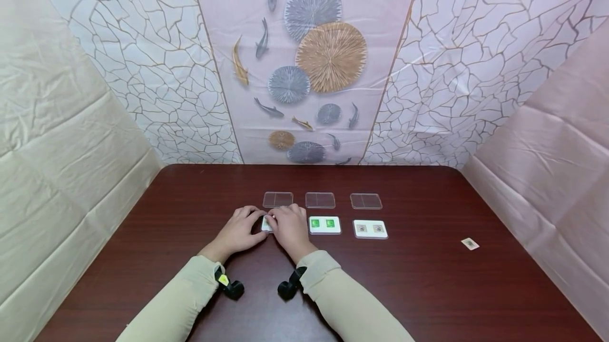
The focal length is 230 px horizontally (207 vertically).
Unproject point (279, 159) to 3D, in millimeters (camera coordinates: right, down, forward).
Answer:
(-66, -40, 763)

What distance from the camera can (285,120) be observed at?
0.621 m

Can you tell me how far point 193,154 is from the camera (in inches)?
29.80

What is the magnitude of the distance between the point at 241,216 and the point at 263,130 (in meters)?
0.271

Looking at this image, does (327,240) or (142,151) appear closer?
(327,240)

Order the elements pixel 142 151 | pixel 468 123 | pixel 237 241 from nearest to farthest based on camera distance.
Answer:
pixel 237 241 < pixel 468 123 < pixel 142 151

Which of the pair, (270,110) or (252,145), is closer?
(270,110)

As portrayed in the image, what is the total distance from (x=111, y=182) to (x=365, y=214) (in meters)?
0.643

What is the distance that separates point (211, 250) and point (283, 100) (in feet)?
1.373

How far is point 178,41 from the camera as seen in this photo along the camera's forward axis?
1.570 ft

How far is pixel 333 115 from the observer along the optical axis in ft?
1.992

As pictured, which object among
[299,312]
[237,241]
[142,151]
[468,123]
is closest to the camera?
[299,312]

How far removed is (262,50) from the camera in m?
0.482

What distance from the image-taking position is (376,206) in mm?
640

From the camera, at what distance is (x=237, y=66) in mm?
511

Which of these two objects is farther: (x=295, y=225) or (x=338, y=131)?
(x=338, y=131)

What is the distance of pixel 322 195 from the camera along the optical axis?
678mm

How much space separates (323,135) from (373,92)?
0.179 metres

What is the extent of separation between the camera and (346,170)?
0.777 metres

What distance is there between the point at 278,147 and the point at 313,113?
0.171 meters

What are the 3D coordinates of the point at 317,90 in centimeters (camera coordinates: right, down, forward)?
(4.3, -21.2, 55.1)

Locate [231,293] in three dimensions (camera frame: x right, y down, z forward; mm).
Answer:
(-130, 263, 443)

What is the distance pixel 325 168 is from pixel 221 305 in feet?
1.687
